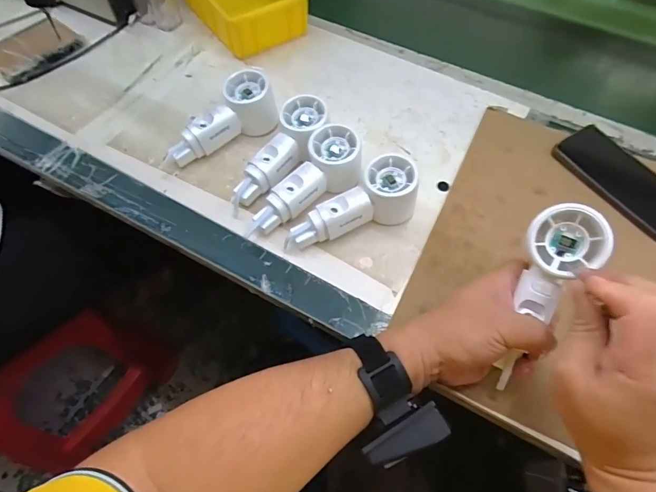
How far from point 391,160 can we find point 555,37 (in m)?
0.73

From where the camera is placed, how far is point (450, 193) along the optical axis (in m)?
0.48

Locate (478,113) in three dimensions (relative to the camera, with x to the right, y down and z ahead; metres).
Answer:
(0.206, -0.180, 0.549)

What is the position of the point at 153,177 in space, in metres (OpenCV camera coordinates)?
(-0.210, -0.083, 0.498)

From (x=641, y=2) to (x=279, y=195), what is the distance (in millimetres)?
830

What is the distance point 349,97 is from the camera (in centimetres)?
58.4

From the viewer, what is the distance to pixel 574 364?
0.25m

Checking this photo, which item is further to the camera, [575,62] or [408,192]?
[575,62]

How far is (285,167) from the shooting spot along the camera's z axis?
1.535ft

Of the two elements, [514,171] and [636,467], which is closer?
[636,467]

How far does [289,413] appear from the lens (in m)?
0.29

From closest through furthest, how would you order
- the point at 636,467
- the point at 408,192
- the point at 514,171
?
the point at 636,467, the point at 408,192, the point at 514,171

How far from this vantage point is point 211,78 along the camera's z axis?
1.958 ft

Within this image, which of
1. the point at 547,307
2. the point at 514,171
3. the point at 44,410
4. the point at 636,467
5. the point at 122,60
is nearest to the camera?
the point at 636,467

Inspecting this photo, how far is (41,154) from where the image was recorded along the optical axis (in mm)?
532

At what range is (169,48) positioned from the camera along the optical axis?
623 mm

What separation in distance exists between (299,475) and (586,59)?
1.02 meters

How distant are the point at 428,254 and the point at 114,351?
1003mm

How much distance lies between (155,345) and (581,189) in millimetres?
1167

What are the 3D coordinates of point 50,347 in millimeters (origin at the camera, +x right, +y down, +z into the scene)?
(-492, 180, 737)

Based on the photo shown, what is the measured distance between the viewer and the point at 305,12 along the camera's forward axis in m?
0.61

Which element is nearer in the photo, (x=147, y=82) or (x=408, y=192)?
(x=408, y=192)

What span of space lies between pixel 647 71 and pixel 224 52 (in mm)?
872
